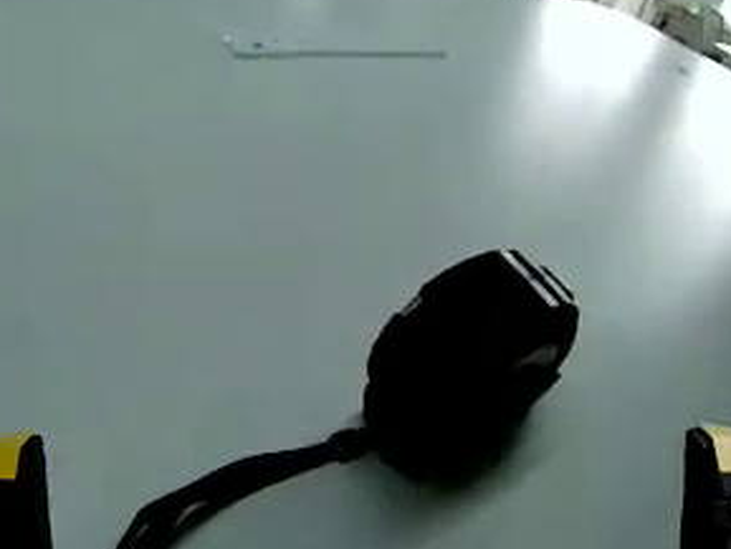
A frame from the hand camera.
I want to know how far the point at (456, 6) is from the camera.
0.934 meters

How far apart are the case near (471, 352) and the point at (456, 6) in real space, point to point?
0.930 meters

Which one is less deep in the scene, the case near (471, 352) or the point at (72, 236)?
the case near (471, 352)

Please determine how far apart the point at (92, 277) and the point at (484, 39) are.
0.724 meters

